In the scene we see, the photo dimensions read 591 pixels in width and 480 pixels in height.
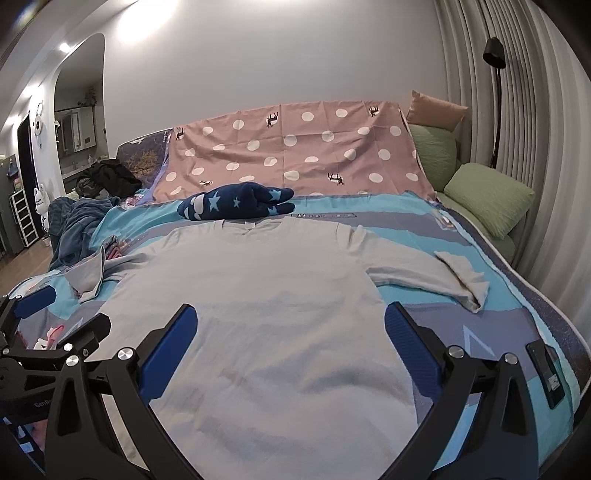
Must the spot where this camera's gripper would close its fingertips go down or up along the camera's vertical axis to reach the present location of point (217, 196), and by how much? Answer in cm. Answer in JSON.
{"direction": "up", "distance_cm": 15.7}

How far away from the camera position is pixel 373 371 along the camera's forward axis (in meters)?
0.192

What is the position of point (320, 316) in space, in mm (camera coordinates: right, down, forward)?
(35, 93, 268)

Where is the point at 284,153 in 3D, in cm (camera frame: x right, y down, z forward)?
(-3.9, -45.9, 113.0)

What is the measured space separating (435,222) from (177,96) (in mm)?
1672

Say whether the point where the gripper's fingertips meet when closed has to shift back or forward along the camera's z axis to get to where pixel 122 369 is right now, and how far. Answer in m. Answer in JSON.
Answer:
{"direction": "back", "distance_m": 0.078}

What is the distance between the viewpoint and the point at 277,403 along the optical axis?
0.563 feet

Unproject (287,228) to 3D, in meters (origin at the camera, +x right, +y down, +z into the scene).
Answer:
(-0.011, -0.028, 0.493)

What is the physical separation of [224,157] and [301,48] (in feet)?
2.913

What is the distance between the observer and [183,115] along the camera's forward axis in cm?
124.9

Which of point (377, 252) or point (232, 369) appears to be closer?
point (232, 369)

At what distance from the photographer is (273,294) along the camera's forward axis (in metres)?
0.309

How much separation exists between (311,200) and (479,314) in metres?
0.699

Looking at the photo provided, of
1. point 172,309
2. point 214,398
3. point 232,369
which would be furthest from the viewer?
point 172,309

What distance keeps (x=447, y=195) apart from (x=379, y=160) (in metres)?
0.457

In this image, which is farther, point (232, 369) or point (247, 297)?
point (247, 297)

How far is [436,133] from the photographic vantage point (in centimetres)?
106.9

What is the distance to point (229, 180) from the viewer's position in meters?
1.008

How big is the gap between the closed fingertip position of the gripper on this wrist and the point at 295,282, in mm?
204

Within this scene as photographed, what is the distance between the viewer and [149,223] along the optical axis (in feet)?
2.428

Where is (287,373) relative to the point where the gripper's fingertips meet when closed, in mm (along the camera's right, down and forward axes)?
(-6, 97, 73)

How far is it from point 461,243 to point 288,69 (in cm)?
134.3

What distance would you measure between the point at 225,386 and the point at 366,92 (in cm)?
153.9

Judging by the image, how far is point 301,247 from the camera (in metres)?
0.415

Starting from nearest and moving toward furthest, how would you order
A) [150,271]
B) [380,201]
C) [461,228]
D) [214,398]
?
[214,398] → [150,271] → [461,228] → [380,201]

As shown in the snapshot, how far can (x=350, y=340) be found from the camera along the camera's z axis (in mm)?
228
